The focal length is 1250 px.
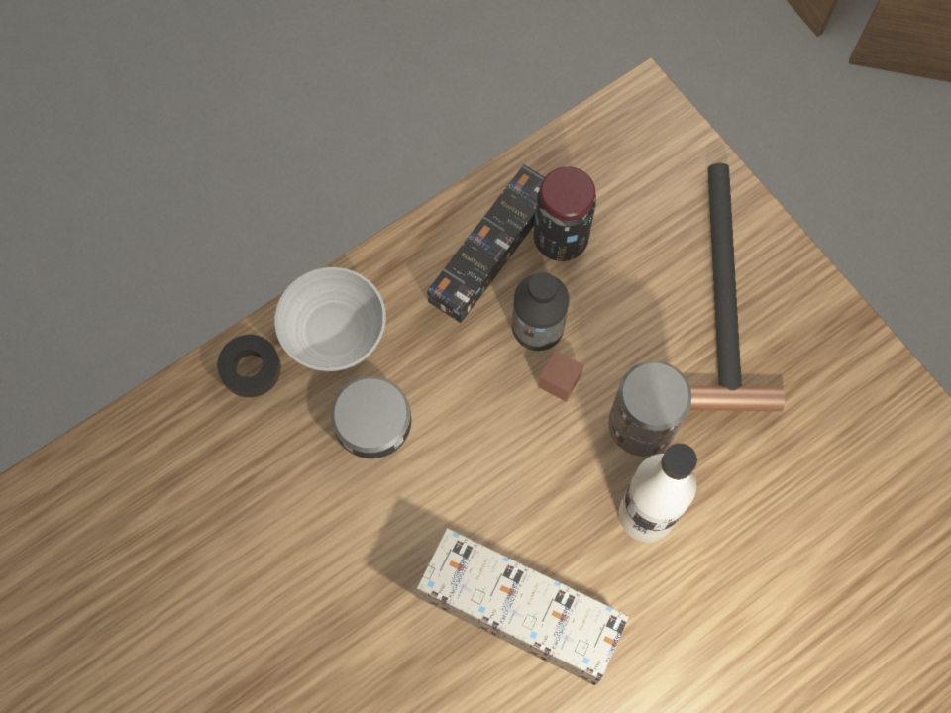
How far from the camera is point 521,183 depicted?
4.667 feet

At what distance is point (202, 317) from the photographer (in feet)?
7.515

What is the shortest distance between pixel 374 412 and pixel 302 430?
0.292 feet

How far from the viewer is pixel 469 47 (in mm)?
2481

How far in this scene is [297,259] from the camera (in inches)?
91.67

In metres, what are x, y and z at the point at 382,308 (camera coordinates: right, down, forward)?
(-0.101, -0.053, 1.369)

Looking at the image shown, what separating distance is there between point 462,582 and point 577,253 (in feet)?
1.322

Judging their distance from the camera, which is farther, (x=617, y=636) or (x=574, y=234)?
(x=574, y=234)

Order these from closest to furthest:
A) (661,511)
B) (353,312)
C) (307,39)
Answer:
1. (661,511)
2. (353,312)
3. (307,39)

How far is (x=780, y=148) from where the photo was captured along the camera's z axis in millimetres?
2406

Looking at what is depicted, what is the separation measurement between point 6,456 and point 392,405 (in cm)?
114.5

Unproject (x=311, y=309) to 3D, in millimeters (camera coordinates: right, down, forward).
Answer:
(-184, -53, 1404)

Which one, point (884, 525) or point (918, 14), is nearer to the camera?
point (884, 525)

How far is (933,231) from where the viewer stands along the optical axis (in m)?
2.347

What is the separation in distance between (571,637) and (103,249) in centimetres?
144.5

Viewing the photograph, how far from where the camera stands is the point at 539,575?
1.240 m

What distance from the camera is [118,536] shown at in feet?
4.347
